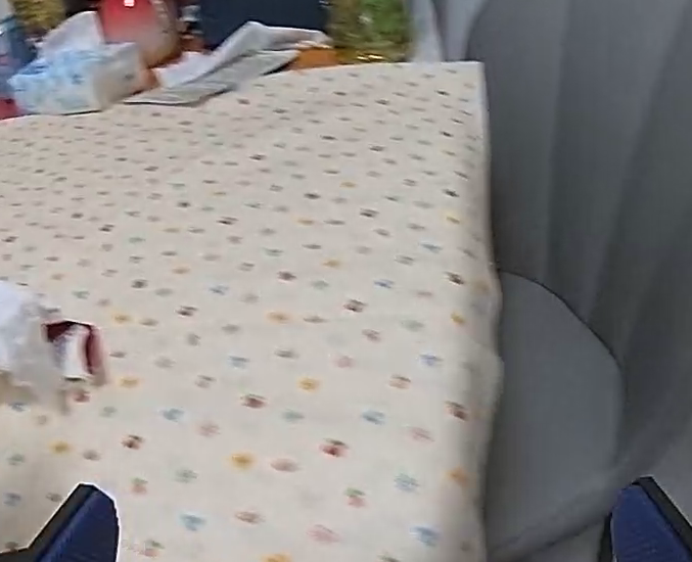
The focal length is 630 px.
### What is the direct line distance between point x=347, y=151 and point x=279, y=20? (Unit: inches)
12.2 inches.

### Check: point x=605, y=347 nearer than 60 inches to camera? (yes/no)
Yes.

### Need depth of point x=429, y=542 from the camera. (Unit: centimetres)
21.0 centimetres.

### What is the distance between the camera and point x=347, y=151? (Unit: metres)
0.453 metres.

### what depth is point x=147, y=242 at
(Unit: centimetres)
39.0 centimetres.

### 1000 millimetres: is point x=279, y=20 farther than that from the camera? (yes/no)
No.

